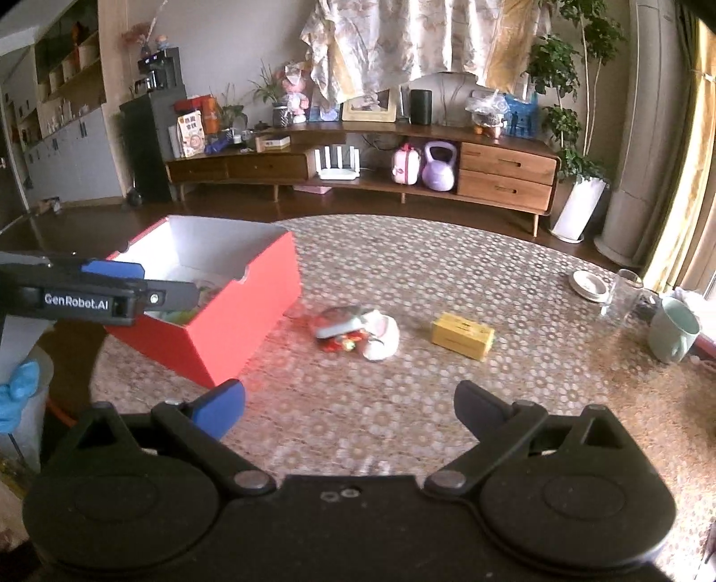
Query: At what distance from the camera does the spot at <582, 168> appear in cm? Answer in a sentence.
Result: The z-distance from the camera to the spot at <582, 168> is 124 cm.
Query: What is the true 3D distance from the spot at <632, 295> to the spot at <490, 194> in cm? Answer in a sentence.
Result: The direct distance between the spot at <632, 295> and the spot at <490, 194> works out to 130 cm.
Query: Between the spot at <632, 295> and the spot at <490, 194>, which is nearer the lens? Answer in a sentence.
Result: Of the spot at <632, 295> and the spot at <490, 194>, the one nearer the lens is the spot at <632, 295>.
